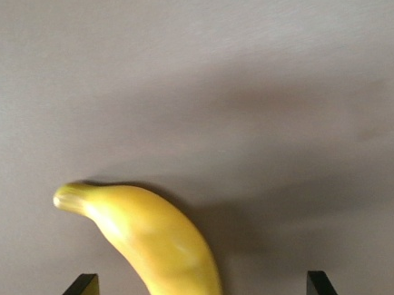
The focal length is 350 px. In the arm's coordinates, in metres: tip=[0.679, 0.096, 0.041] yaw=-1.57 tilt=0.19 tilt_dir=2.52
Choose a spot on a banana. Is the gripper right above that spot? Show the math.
Banana: at (161, 270)
Going straight down, the gripper lands at: (220, 225)
Gap right in the picture ≈ -0.029 m
Gap up in the picture ≈ -0.013 m
Picture right, in the arm's axes = (cos(yaw), sin(yaw)) = (cos(-1.57), sin(-1.57)) = (0.001, -1.000)
Picture up, in the arm's axes = (-sin(yaw), cos(yaw)) = (1.000, 0.001)
Move = gap right * picture right + gap up * picture up = -0.029 * (0.001, -1.000) + (-0.013) * (1.000, 0.001) = (-0.013, 0.029) m
Goal = tip + move = (0.679, 0.096) + (-0.013, 0.029) = (0.666, 0.125) m
Distance to move = sqrt((-0.013)^2 + 0.029^2) = 0.032 m
Lined up (within 0.02 m)? 0.032 >= 0.02, so no
